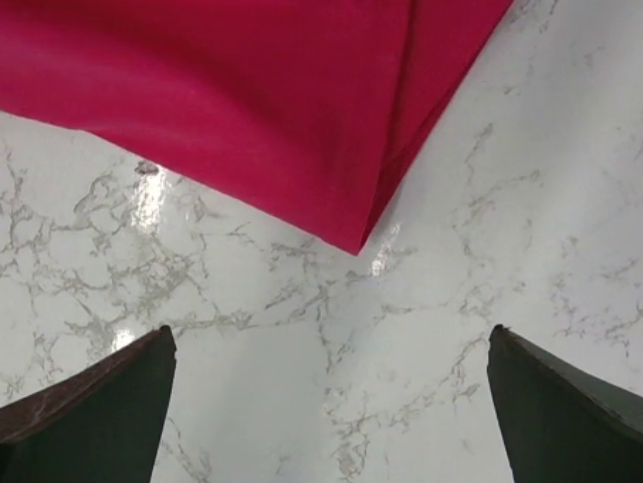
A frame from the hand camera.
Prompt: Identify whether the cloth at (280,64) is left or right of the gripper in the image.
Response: left

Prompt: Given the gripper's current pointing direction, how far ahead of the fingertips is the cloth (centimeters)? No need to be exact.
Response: 16

